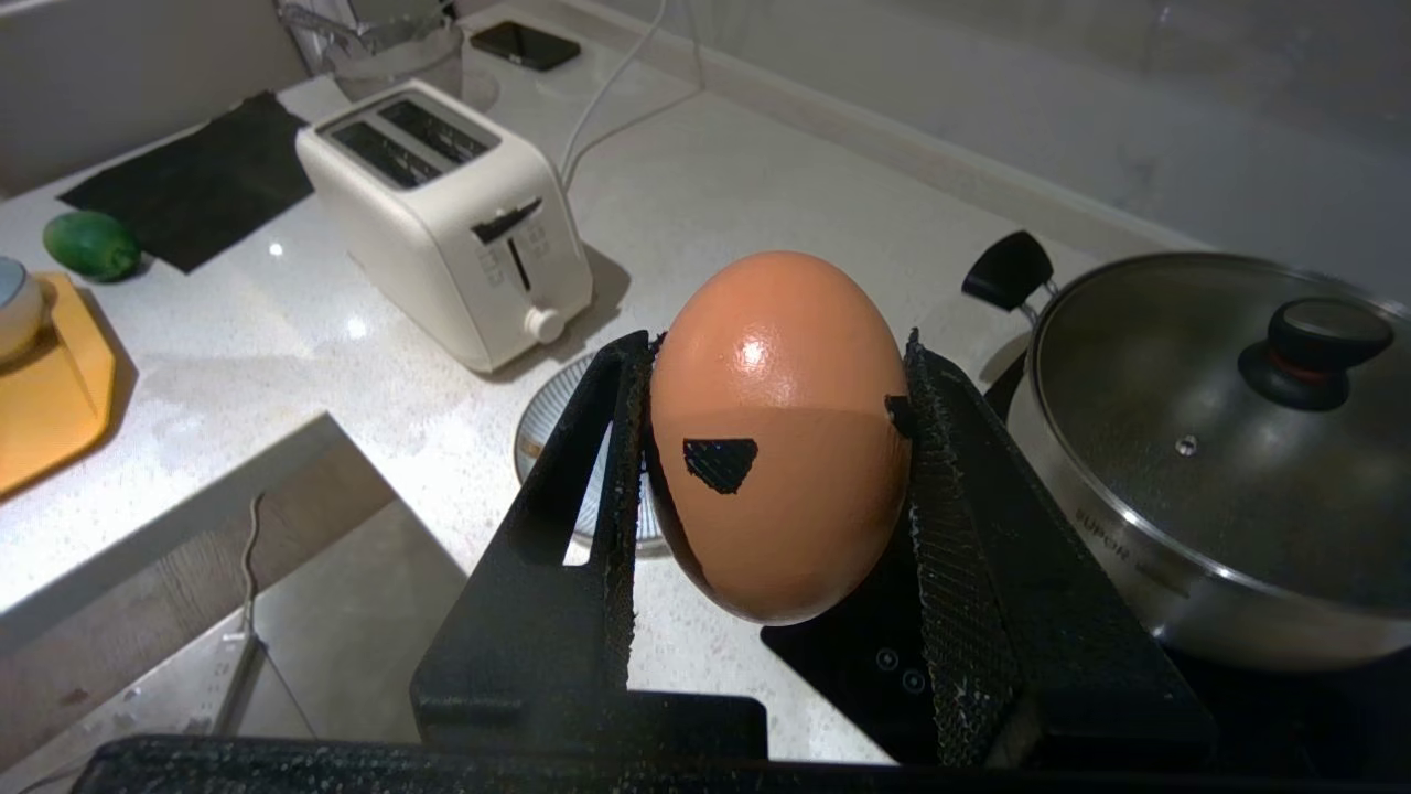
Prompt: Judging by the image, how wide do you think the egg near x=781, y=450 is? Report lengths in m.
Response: approx. 0.035 metres

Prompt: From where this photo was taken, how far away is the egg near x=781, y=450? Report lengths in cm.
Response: approx. 9.2 centimetres

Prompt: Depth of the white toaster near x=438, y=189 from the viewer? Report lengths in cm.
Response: approx. 50.2 centimetres

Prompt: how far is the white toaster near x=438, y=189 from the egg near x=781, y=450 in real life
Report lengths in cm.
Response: approx. 48.2 centimetres

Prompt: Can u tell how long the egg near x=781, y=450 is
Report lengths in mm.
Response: approx. 56 millimetres

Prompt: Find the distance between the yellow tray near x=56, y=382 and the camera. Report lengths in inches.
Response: approx. 24.7 inches

